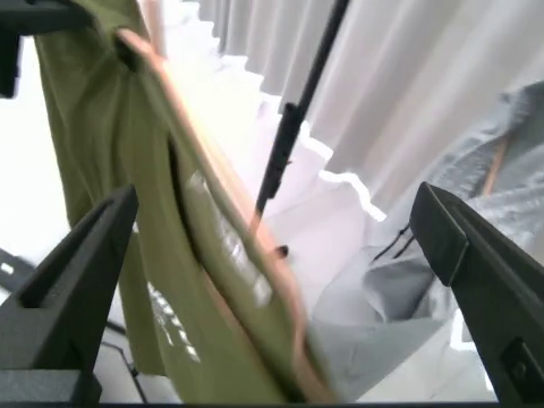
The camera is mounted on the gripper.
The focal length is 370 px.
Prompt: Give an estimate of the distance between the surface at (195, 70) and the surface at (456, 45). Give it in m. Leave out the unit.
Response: 1.22

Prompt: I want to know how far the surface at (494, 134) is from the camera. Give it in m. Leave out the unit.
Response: 0.45

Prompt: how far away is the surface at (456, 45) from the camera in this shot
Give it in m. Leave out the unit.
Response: 1.03

